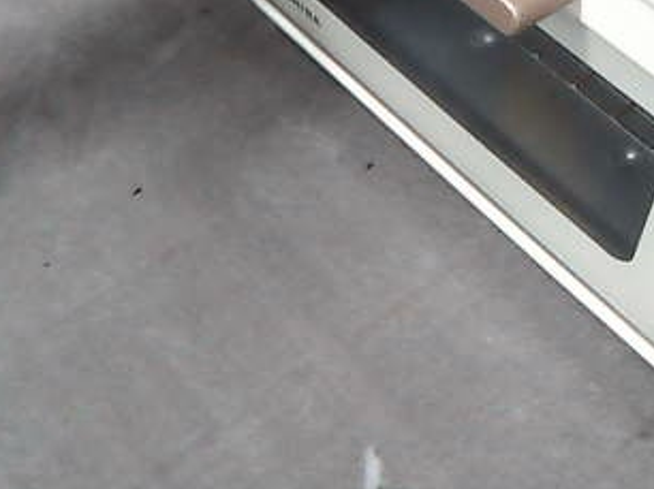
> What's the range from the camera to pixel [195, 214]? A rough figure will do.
49 centimetres from the camera.
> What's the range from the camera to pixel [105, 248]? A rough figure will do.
48 centimetres from the camera.
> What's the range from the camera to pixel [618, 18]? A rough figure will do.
29 centimetres from the camera.
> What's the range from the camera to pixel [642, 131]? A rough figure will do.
32 centimetres from the camera.
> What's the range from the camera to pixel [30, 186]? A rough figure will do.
51 centimetres from the camera.
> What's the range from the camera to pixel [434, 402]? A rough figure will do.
43 centimetres from the camera.
